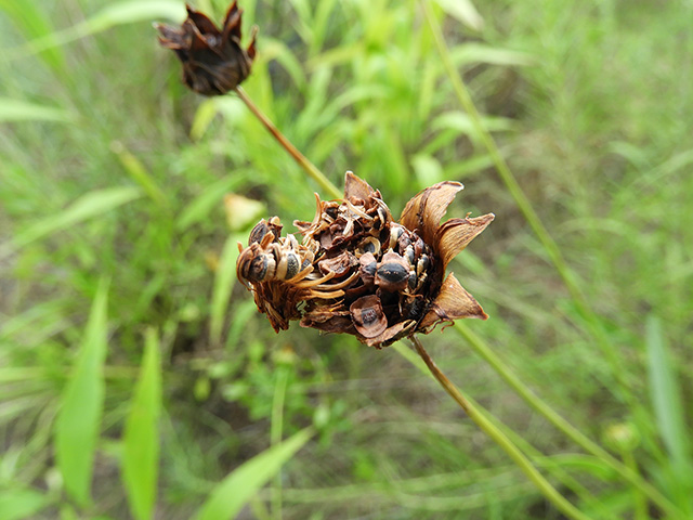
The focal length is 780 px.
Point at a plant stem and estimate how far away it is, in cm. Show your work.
Pixel: (290, 147)
Opposite edges: (235, 89), (338, 197)
Size in the image = sqrt((338 - 235)^2 + (197 - 89)^2) = 149 px
Real size: about 1.6 cm
Depth = focal length * real size / size in the image = 780 * 1.6 / 149 = 8.4 cm
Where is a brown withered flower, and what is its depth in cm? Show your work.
Pixel: (364, 265)
Opposite edges: (238, 276), (489, 222)
Size in the image = sqrt((489 - 238)^2 + (276 - 222)^2) = 257 px
Real size: about 2.2 cm
Depth = focal length * real size / size in the image = 780 * 2.2 / 257 = 6.7 cm
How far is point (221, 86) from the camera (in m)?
0.090
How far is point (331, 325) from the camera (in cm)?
6.7
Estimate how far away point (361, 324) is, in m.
0.066
